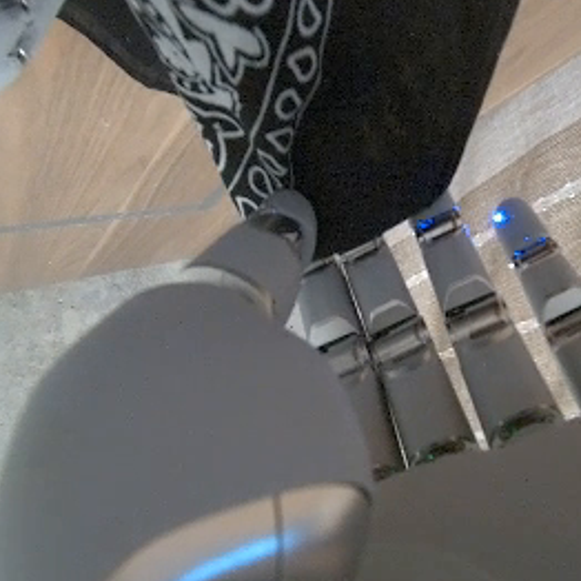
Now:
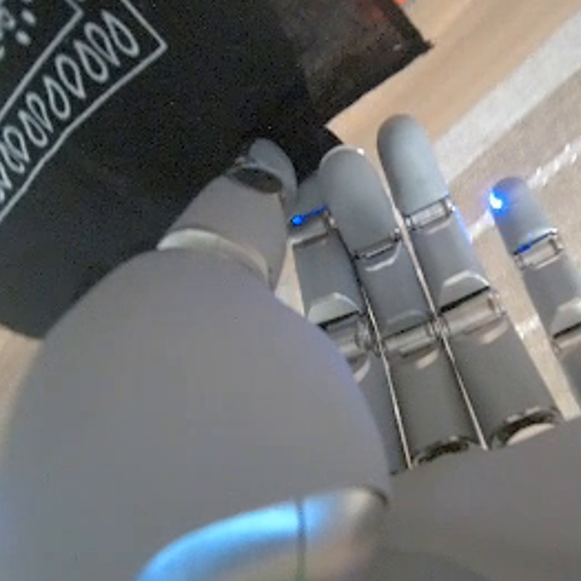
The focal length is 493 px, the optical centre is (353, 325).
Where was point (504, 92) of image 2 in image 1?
out of view
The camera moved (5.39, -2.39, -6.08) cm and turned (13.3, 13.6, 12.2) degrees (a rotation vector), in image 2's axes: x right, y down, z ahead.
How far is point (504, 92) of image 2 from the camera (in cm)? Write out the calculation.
Match in image 1: out of view, so can't triangulate
Depth by eye ≈ 49.0 cm
